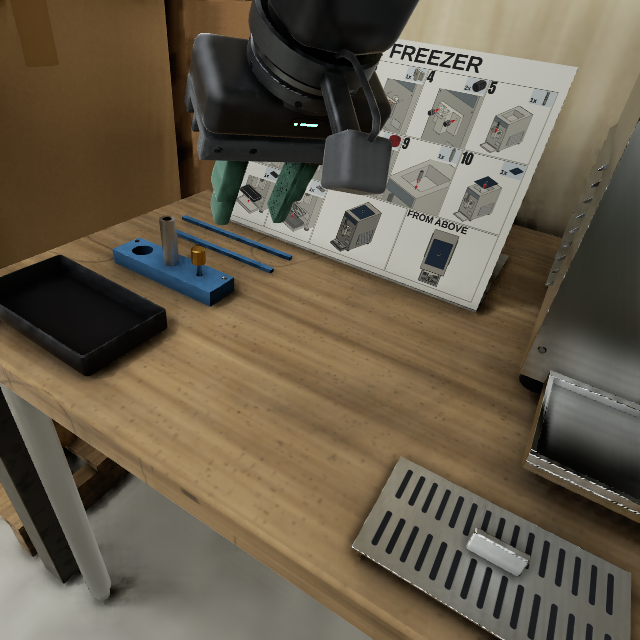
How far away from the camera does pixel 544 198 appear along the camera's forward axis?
80.3 cm

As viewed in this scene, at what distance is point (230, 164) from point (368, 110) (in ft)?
0.302

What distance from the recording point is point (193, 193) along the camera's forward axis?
1.104 meters

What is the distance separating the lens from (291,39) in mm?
216

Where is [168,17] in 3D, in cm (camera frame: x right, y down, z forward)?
(-30.1, -60.0, 91.0)

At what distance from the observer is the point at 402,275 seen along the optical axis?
60.8cm

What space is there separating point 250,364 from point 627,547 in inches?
13.54

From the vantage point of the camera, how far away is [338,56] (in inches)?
8.48

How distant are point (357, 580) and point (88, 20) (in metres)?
0.868

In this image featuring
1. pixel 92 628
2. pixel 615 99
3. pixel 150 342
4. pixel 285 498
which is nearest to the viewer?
pixel 285 498

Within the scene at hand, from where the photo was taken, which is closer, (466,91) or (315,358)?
(315,358)

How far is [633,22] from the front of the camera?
640 millimetres

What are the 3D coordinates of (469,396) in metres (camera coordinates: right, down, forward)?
(0.148, 0.076, 0.453)

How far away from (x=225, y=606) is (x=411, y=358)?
0.756m

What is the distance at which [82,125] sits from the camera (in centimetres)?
78.2

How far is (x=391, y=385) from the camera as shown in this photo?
0.455 metres

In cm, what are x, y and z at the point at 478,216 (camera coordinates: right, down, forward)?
(19.7, -12.9, 57.0)

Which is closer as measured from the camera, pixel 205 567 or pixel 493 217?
pixel 493 217

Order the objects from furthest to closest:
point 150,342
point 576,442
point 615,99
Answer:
point 615,99, point 150,342, point 576,442

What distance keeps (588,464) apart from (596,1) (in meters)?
0.662

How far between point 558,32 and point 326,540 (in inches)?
30.51

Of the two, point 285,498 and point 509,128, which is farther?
point 509,128

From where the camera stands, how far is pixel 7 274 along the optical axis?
502 millimetres
